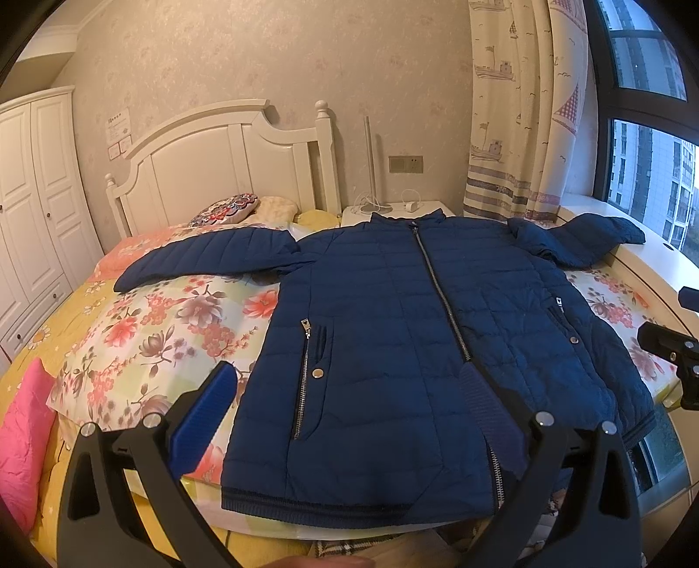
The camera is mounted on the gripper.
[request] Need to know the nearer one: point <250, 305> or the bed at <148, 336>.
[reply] the bed at <148, 336>
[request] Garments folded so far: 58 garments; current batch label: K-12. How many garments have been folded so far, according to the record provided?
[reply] 58 garments
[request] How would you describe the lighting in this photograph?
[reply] The room is lit by warm indoor light, with cooler, bluish daylight visible through the window.
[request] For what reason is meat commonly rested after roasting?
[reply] Resting allows the juices to redistribute so that the meat remains moist when it is carved.
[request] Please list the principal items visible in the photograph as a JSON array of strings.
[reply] ["jacket", "bed", "headboard", "floral bedding", "wardrobe", "curtain", "window", "wall socket", "pink cushion", "gripper jaws"]
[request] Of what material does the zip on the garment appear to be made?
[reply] Metal
